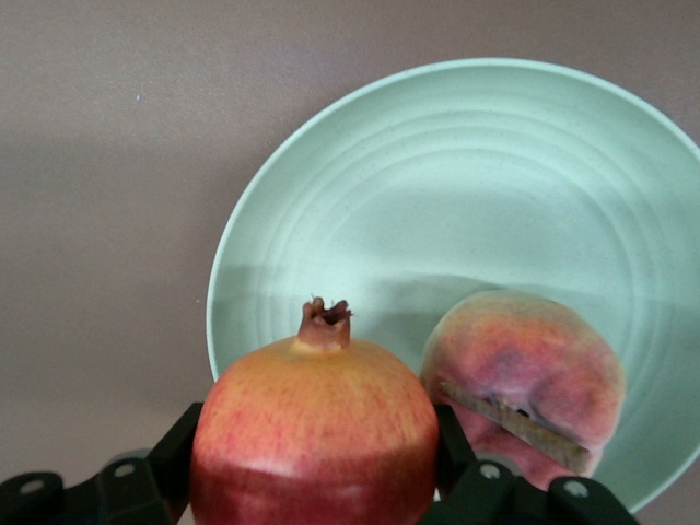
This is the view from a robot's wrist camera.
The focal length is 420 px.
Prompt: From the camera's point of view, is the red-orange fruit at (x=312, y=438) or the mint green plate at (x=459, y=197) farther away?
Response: the mint green plate

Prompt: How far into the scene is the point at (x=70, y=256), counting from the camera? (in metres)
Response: ~0.212 m

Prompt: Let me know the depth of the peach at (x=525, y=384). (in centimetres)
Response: ~15.3 cm

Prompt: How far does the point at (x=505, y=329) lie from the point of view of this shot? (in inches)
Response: ~6.3 in

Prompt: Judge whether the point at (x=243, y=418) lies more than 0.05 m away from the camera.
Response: yes

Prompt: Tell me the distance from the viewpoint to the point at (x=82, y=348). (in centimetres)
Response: ~22.4 cm

